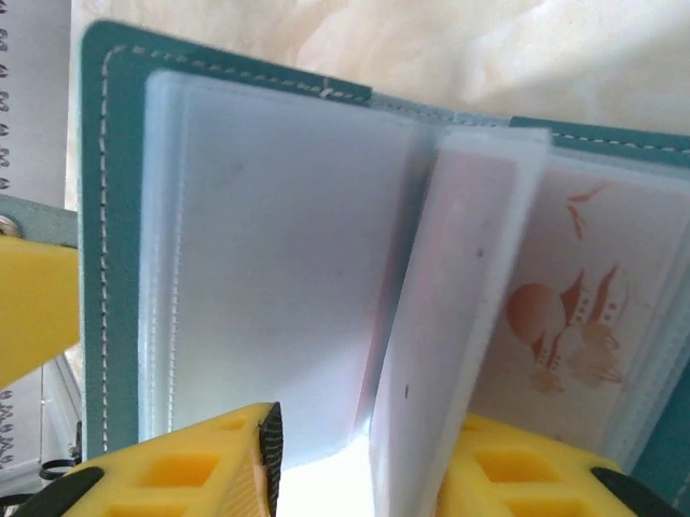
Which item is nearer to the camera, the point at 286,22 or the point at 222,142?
the point at 222,142

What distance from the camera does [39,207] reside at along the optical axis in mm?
106

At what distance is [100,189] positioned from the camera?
0.070 metres

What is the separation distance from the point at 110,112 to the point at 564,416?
0.100m

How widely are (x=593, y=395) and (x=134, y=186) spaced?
3.64 inches

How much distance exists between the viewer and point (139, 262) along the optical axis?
0.255 ft

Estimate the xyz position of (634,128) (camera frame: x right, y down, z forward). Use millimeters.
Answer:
(58, -27, 84)

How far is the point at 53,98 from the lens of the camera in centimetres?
46.1

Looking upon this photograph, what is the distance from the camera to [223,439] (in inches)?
2.87

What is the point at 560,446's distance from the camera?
0.069m

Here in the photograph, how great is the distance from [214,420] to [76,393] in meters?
0.471

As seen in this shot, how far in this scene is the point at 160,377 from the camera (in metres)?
0.087

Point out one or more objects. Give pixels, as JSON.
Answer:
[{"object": "reddish-printed card", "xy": [561, 323]}]

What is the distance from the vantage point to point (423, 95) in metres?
0.119

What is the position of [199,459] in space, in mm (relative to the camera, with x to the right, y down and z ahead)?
(-24, 33, 70)

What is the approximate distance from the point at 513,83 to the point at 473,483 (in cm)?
8.7

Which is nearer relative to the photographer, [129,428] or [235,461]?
[235,461]

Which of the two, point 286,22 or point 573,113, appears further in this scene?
point 286,22
